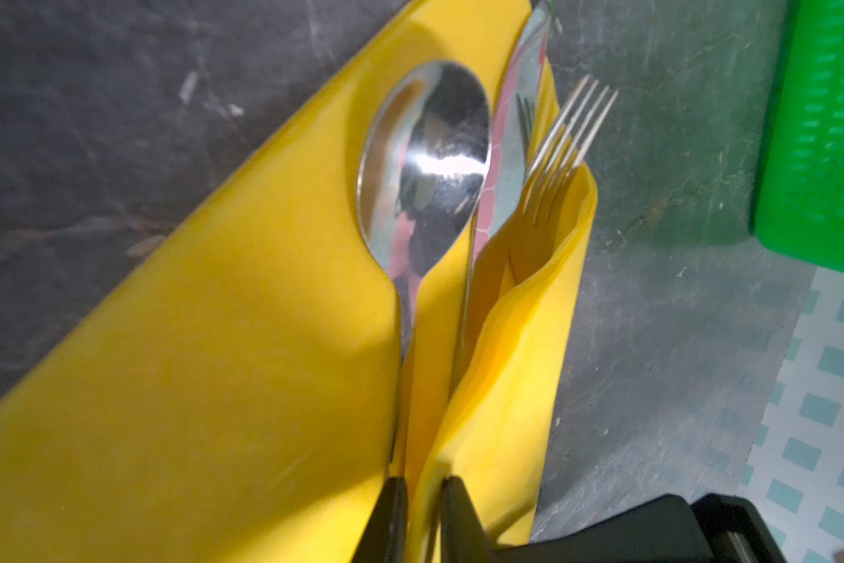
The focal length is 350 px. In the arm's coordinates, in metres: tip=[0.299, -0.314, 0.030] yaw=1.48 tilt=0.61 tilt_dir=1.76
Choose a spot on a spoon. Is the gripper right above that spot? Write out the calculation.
Spoon: at (427, 149)
Where the gripper would land: (416, 502)
Gap right in the image ≈ 0.010 m
Gap up in the image ≈ 0.084 m
Image right, in the arm's axes = (cos(yaw), sin(yaw)) = (cos(1.48), sin(1.48)) = (0.091, 0.996)
Image up, in the arm's axes = (-sin(yaw), cos(yaw)) = (-0.996, 0.091)
Move = gap right × image right + gap up × image up = 0.010 × (0.091, 0.996) + 0.084 × (-0.996, 0.091) = (-0.083, 0.018) m
New position = tip + move = (0.299, -0.314) + (-0.083, 0.018) = (0.216, -0.296) m
Length of the move = √((-0.083)² + 0.018²) = 0.085 m
Lined up (within 0.02 m)? 0.085 ≥ 0.02, so no
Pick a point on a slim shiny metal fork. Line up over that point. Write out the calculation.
Slim shiny metal fork: at (558, 160)
Where the gripper would land: (416, 502)
Gap right in the image ≈ 0.066 m
Gap up in the image ≈ 0.083 m
Image right, in the arm's axes = (cos(yaw), sin(yaw)) = (cos(1.48), sin(1.48)) = (0.091, 0.996)
Image up, in the arm's axes = (-sin(yaw), cos(yaw)) = (-0.996, 0.091)
Move = gap right × image right + gap up × image up = 0.066 × (0.091, 0.996) + 0.083 × (-0.996, 0.091) = (-0.077, 0.073) m
New position = tip + move = (0.299, -0.314) + (-0.077, 0.073) = (0.222, -0.241) m
Length of the move = √((-0.077)² + 0.073²) = 0.106 m
Lined up before the move (within 0.02 m)? 0.106 ≥ 0.02, so no
